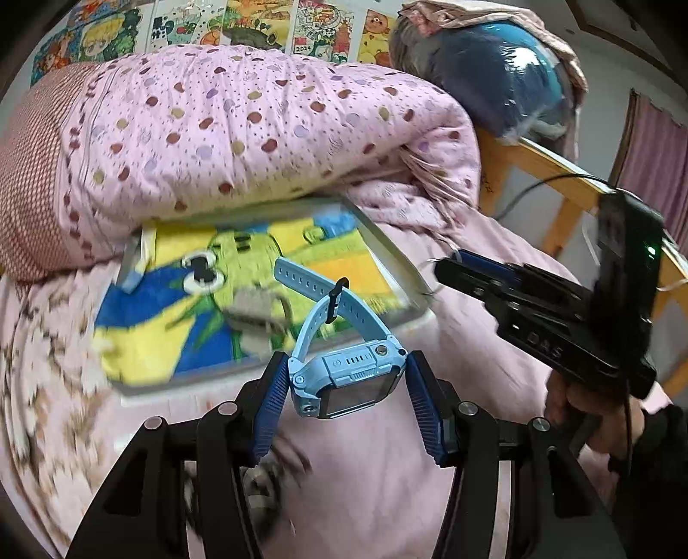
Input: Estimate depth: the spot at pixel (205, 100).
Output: 0.236 meters.
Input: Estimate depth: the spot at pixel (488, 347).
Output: 0.262 meters.
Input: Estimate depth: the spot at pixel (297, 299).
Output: 0.284 meters.
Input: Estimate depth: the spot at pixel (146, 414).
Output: 0.162 meters.
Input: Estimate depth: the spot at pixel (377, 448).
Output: 0.184 meters.
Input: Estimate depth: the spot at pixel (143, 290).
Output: 0.251 meters.
